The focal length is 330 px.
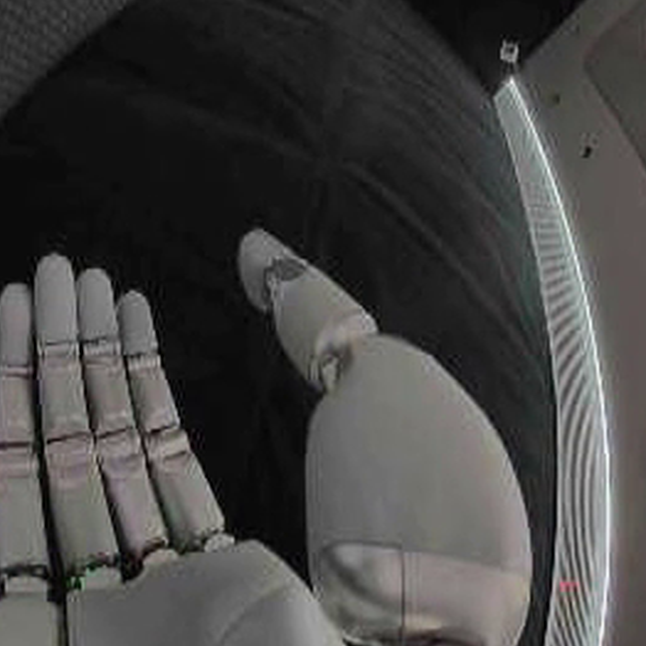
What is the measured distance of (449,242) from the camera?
3.475 feet

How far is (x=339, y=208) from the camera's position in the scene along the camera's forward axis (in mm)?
808

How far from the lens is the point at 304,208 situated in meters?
0.744

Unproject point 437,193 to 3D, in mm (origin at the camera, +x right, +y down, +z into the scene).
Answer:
(411, -359, 1134)

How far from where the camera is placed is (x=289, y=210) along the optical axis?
71.7 cm

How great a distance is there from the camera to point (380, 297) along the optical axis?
30.86 inches

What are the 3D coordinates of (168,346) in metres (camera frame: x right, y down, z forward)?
(-0.218, 0.025, 0.437)

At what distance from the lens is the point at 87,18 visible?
0.682ft

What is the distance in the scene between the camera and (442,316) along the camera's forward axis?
898 mm

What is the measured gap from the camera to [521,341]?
1164mm

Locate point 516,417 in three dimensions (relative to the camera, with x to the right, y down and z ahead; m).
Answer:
(0.630, 0.224, 0.985)

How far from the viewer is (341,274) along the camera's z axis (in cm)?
73.6
